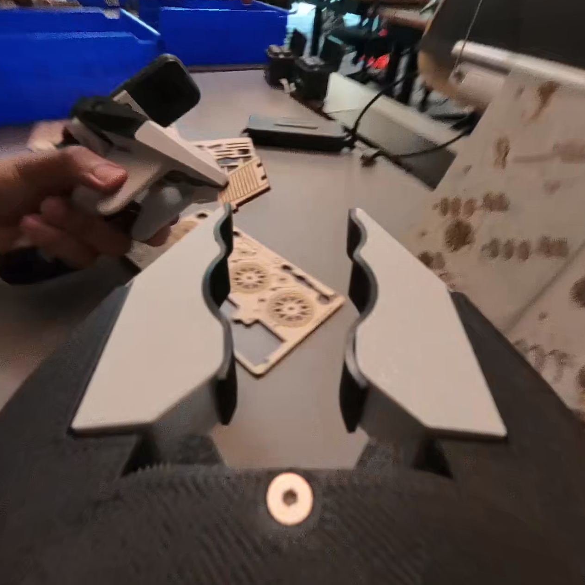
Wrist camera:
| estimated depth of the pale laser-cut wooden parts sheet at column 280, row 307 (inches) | 11 |
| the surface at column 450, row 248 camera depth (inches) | 10 |
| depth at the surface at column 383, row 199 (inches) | 16 |
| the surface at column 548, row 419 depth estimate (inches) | 3 |
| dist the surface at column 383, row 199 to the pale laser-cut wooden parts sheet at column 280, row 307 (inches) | 8 |
